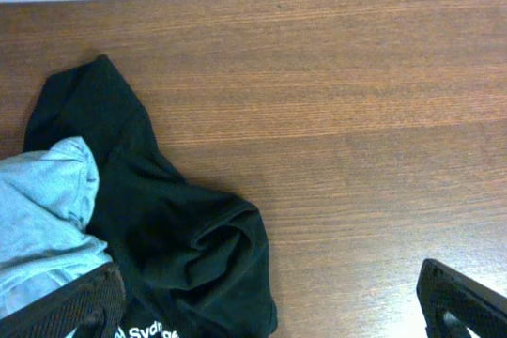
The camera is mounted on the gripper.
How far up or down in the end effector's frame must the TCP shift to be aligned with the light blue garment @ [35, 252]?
down 0.090 meters
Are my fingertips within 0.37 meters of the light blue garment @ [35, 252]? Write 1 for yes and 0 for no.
1
